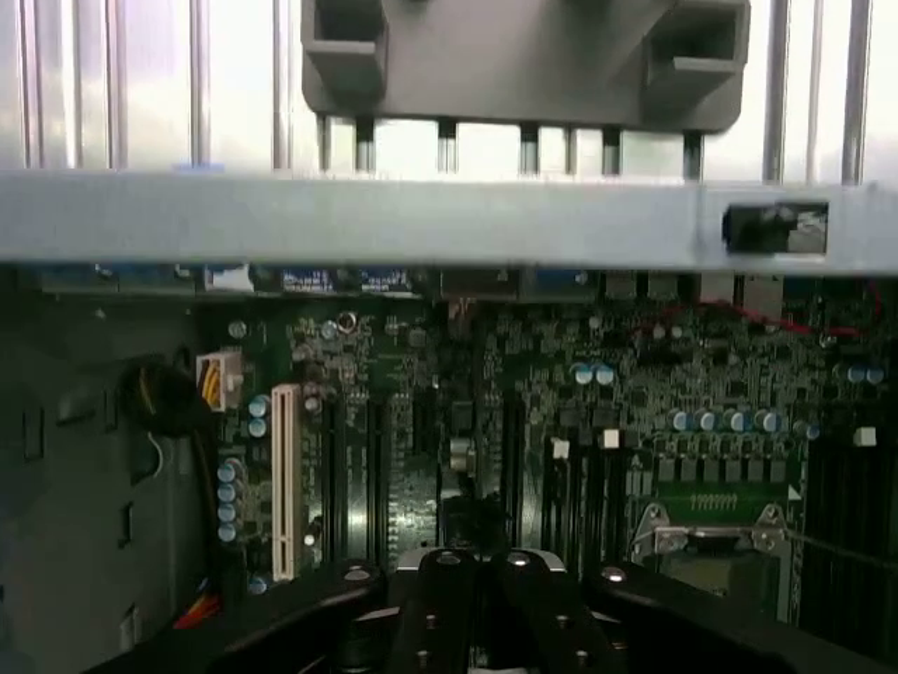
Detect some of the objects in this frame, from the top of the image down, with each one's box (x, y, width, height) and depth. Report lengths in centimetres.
gray plastic bracket: [302, 0, 449, 132], 25.2 cm
gray metal bar: [842, 0, 29, 184], 26.8 cm
gray metal bar: [762, 0, 28, 181], 26.8 cm
gray metal bar: [0, 171, 898, 104], 9.9 cm
blue capacitor: [594, 364, 21, 22], 24.5 cm
blue capacitor: [866, 366, 19, 19], 25.4 cm
white expansion slot: [271, 385, 31, 196], 24.1 cm
black memory slot: [500, 392, 25, 154], 25.3 cm
black memory slot: [366, 397, 24, 169], 25.3 cm
black memory slot: [321, 399, 27, 163], 25.3 cm
blue capacitor: [724, 409, 22, 23], 24.6 cm
blue capacitor: [753, 410, 27, 22], 24.7 cm
blue capacitor: [668, 410, 22, 22], 24.6 cm
black memory slot: [563, 428, 21, 146], 25.1 cm
black memory slot: [540, 440, 17, 110], 25.4 cm
black memory slot: [582, 445, 23, 125], 25.2 cm
black memory slot: [605, 451, 24, 109], 25.2 cm
blue capacitor: [217, 483, 20, 20], 24.7 cm
blue capacitor: [217, 503, 20, 21], 24.7 cm
blue capacitor: [217, 524, 20, 19], 24.7 cm

